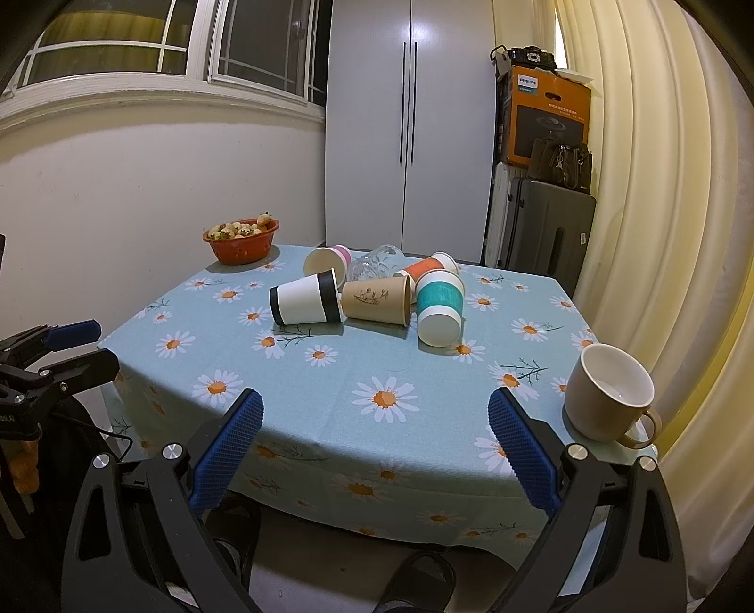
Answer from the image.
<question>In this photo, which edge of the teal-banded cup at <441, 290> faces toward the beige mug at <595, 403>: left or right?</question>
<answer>right</answer>
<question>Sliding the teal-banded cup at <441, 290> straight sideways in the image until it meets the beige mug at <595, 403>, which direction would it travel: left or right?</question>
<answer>right</answer>
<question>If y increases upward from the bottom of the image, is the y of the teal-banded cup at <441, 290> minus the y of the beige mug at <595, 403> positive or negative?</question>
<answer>positive</answer>
